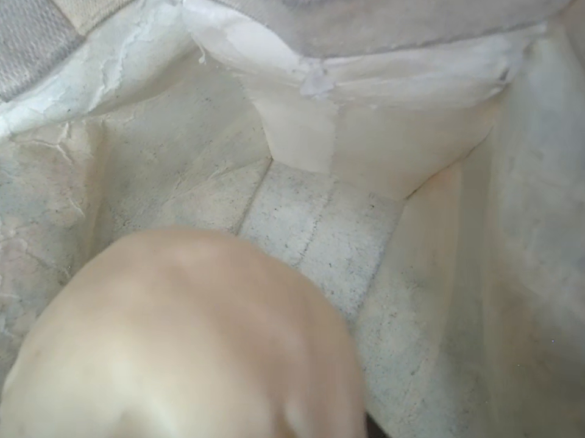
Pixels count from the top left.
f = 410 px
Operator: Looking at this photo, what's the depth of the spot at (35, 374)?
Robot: 64 millimetres
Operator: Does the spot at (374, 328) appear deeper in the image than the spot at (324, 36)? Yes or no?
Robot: yes
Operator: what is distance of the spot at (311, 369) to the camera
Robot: 77 millimetres
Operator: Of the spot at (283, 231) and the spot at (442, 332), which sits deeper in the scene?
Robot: the spot at (283, 231)
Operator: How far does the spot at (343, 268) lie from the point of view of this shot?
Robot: 312 millimetres
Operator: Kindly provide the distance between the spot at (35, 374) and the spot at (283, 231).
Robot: 253 millimetres
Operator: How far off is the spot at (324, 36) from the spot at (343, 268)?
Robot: 225 millimetres
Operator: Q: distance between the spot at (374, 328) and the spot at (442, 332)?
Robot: 51 millimetres
